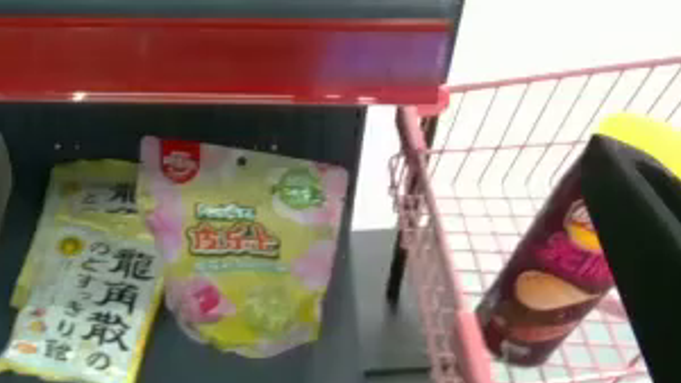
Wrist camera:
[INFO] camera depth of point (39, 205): 0.765 m
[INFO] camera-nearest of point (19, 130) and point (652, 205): Point (652, 205)
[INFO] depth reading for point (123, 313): 0.672 m
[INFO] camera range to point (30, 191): 0.774 m
